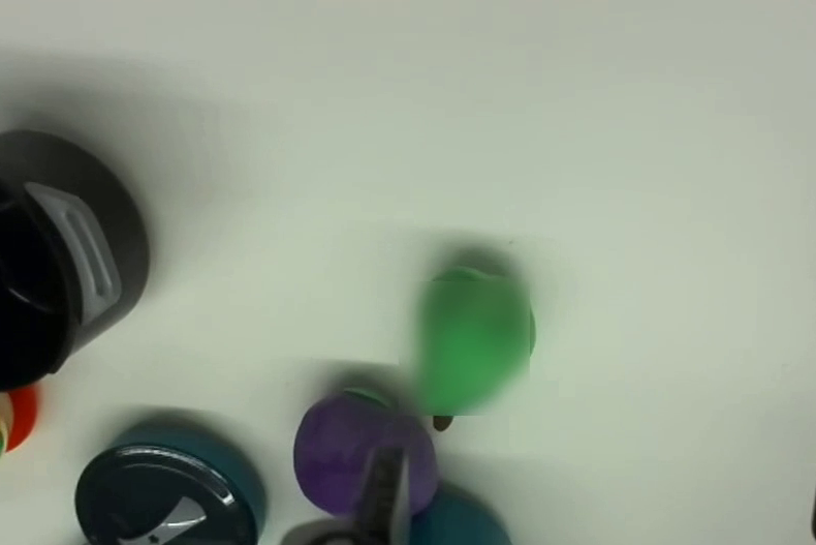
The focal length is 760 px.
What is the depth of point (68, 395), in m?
0.47
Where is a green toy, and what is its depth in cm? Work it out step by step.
Pixel: (475, 329)
Edges: (476, 405), (479, 270)
Apparent size = sqrt((479 - 476)^2 + (405 - 270)^2) = 135 px
Real size: about 7.0 cm
Depth = focal length * real size / apparent size = 760 * 7.0 / 135 = 39.4 cm
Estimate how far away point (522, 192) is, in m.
0.40
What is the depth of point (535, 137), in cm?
38.3
